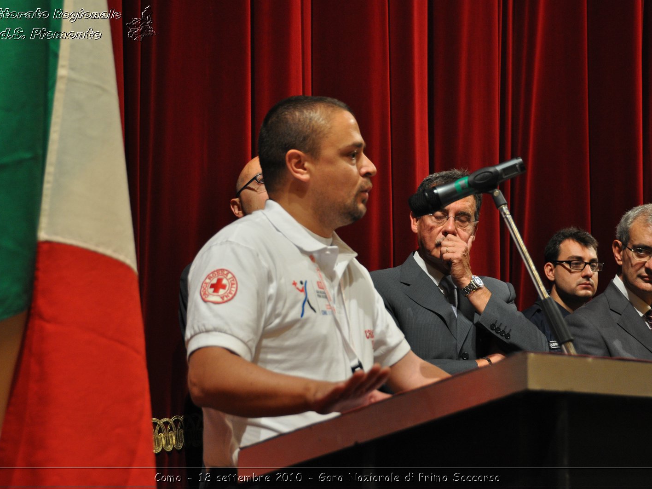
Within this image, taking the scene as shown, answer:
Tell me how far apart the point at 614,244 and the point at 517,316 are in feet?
1.99

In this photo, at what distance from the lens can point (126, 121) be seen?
8.10 feet

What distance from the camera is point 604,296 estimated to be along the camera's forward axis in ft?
9.23

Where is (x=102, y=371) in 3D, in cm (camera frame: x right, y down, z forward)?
(-40, 23, 135)

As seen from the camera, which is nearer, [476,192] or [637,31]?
[476,192]

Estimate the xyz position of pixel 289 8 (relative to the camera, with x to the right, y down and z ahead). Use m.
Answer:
(-0.14, -0.88, 2.79)

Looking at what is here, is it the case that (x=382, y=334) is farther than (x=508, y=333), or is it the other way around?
(x=508, y=333)

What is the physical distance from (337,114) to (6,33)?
28.9 inches

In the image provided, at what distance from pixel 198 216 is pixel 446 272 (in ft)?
3.09

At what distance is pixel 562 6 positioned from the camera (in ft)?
12.1

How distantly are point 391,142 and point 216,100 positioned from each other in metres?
0.82

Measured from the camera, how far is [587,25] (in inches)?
150

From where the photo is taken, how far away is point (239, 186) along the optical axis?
2534 mm

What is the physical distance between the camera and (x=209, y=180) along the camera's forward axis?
260cm

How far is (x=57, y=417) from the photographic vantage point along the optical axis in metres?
1.30

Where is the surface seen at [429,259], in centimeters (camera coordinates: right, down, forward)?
(38, 5, 277)

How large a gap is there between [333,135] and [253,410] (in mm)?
740

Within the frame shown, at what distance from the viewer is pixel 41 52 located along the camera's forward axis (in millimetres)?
1433

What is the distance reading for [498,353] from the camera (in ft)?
8.66

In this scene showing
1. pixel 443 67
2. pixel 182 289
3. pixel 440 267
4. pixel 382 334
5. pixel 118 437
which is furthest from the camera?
pixel 443 67

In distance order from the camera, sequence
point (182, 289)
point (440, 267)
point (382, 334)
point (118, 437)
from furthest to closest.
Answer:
point (440, 267) > point (182, 289) > point (382, 334) > point (118, 437)

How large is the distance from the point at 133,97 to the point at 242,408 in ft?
4.98

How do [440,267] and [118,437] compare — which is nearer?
[118,437]
